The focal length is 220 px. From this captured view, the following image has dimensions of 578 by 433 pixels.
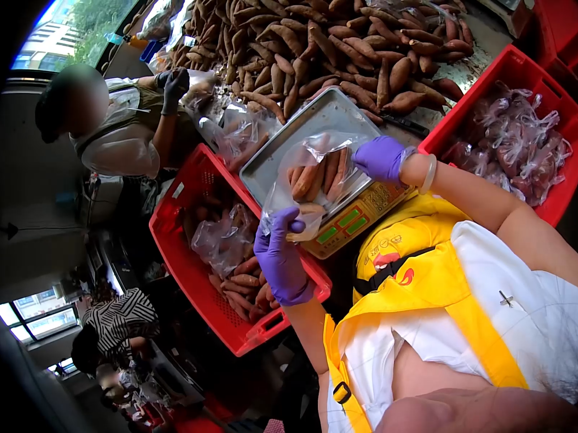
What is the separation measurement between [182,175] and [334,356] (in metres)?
0.750

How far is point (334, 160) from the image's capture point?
0.489m

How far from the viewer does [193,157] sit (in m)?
0.698

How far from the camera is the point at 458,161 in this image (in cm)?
52.1

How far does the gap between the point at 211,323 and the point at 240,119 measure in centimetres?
66.6

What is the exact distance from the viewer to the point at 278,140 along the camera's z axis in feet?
1.798

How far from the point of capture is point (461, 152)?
501mm

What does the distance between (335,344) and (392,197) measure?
0.405 m

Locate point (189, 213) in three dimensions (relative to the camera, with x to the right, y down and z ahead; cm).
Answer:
(-37.9, -1.3, 78.7)

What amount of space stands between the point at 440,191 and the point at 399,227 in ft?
0.391

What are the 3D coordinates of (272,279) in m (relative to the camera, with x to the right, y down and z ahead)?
(-0.026, 0.093, 0.319)

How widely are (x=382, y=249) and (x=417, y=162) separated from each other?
0.162 m

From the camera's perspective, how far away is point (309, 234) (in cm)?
35.5

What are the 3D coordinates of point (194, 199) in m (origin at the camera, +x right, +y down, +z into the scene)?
(-0.350, -0.063, 0.768)

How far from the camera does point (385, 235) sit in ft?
1.275

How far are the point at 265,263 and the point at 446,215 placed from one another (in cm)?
33.3

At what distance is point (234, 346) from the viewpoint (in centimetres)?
66.5

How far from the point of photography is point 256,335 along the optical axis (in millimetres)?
615
